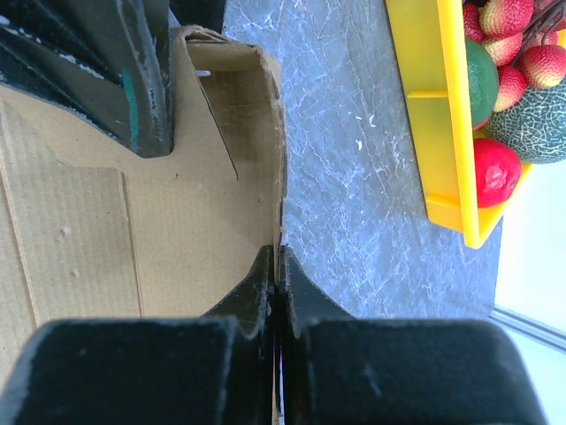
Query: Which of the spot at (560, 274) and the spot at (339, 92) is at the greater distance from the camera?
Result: the spot at (560, 274)
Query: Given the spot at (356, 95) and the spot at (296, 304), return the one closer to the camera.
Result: the spot at (296, 304)
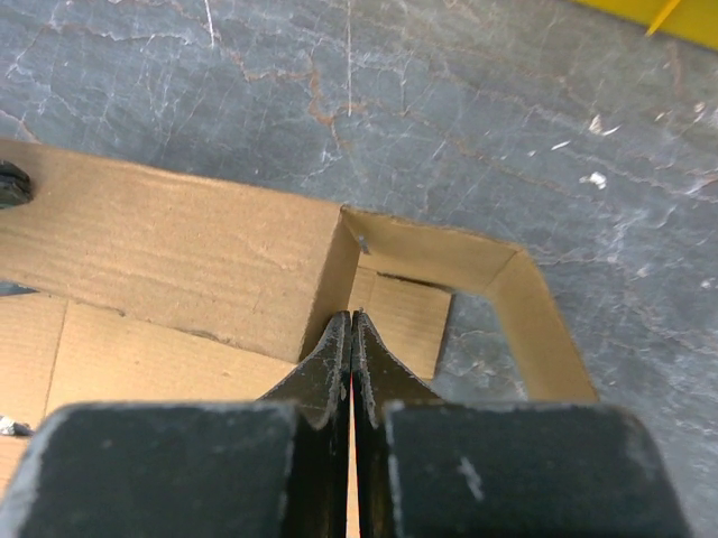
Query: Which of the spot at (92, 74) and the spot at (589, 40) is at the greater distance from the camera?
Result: the spot at (92, 74)
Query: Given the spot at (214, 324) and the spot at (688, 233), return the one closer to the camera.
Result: the spot at (214, 324)
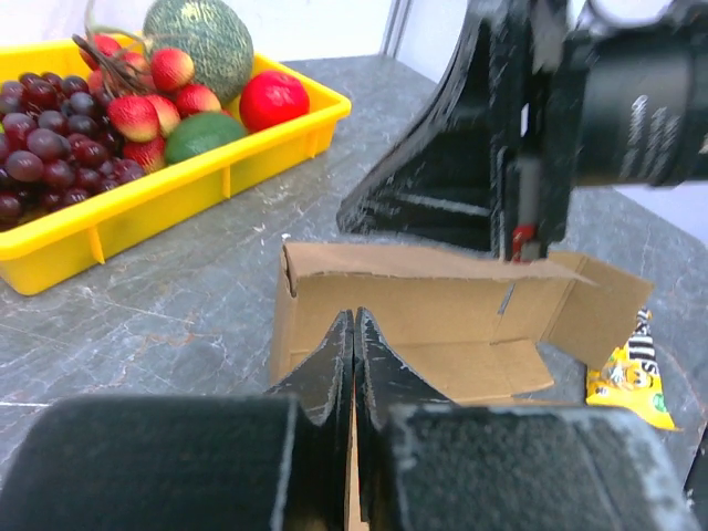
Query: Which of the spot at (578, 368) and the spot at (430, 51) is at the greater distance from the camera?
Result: the spot at (430, 51)
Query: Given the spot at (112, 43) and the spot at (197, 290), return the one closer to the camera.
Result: the spot at (197, 290)
